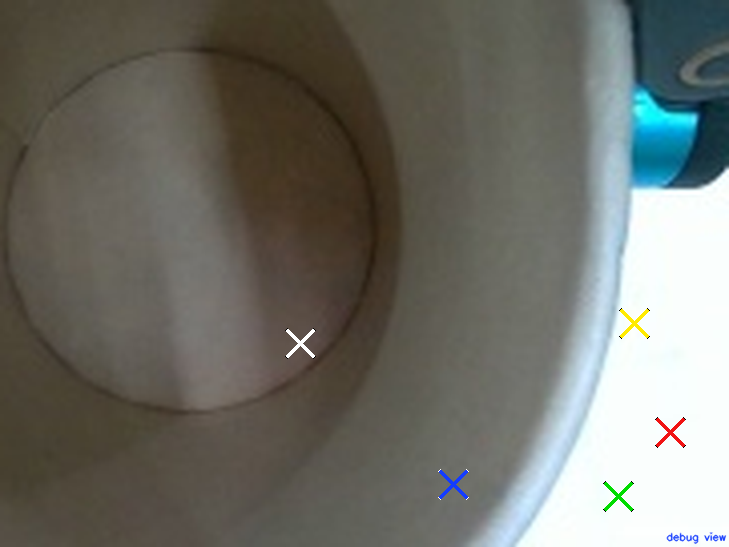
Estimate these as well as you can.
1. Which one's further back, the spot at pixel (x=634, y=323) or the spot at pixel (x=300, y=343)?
Measured from the camera, the farther of the spot at pixel (x=634, y=323) and the spot at pixel (x=300, y=343) is the spot at pixel (x=634, y=323).
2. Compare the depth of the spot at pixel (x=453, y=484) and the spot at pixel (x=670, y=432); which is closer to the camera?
Looking at the spot at pixel (x=453, y=484) and the spot at pixel (x=670, y=432), what sits nearer the lens is the spot at pixel (x=453, y=484).
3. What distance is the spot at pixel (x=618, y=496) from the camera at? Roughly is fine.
The camera is separated from the spot at pixel (x=618, y=496) by 0.27 m.
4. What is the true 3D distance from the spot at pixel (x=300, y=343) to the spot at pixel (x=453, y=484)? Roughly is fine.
Straight-line distance, the spot at pixel (x=300, y=343) to the spot at pixel (x=453, y=484): 0.07 m.
